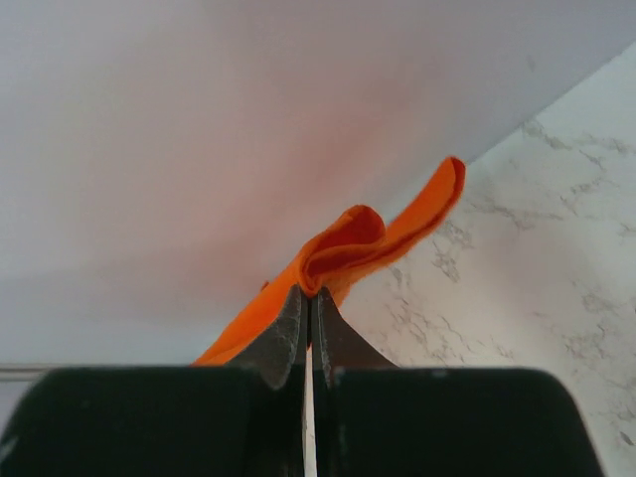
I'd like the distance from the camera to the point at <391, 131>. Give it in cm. Approximately 44.8 centimeters
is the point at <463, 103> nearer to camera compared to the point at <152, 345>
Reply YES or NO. YES
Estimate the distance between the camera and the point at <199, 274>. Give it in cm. Approximately 63.6 centimeters
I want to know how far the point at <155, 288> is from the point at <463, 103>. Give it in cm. Approximately 53.5 centimeters
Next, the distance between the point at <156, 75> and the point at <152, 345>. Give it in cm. Approximately 68.2 centimeters
